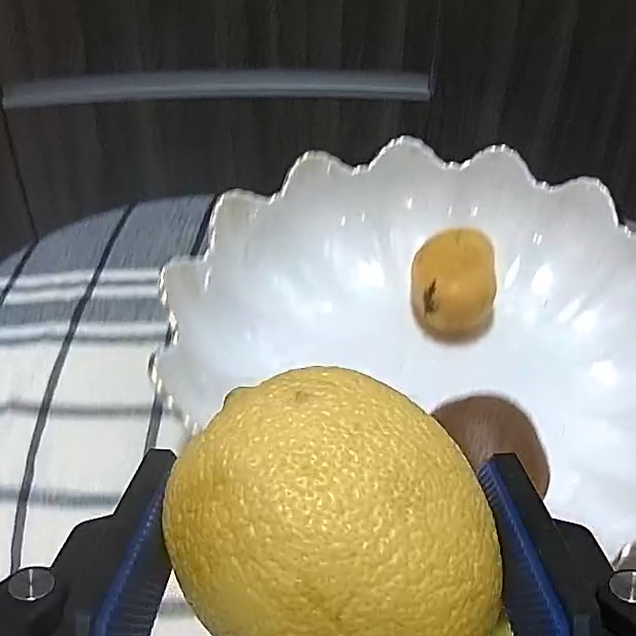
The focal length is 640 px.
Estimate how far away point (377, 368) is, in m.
0.338
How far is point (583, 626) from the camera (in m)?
0.069
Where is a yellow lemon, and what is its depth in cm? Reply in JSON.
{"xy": [324, 521], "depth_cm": 8.4}
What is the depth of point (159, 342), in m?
0.354
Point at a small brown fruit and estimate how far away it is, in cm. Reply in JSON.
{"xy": [455, 278], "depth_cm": 33.6}
